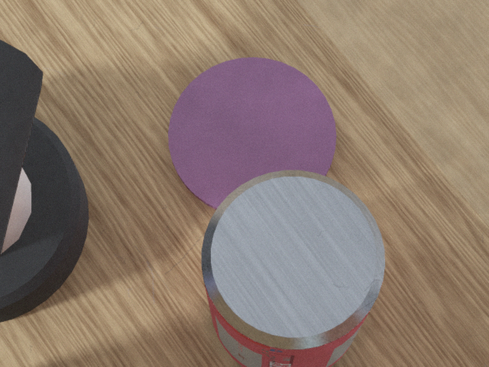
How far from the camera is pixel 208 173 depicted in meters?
0.542

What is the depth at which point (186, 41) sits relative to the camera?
1.867 ft

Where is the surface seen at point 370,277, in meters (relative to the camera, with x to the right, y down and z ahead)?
(0.050, 0.037, 0.417)

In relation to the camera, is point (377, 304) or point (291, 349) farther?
point (377, 304)

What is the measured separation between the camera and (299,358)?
1.430 ft

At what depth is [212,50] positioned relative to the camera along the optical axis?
0.567 meters

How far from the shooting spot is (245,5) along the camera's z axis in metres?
0.575

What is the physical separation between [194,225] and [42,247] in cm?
8.1

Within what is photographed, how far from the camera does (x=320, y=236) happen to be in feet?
1.386

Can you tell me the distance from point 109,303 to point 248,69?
5.62 inches

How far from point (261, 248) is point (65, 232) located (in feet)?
0.402

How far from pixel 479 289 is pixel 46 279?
8.38 inches

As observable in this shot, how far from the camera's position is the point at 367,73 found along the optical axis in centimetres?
151.2

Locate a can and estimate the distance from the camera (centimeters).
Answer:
(291, 270), 41.8 centimeters

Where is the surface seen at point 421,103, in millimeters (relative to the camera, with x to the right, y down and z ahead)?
(251, -113, 1497)

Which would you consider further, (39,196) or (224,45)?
(224,45)

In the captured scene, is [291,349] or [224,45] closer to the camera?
[291,349]

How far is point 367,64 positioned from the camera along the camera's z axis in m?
1.516
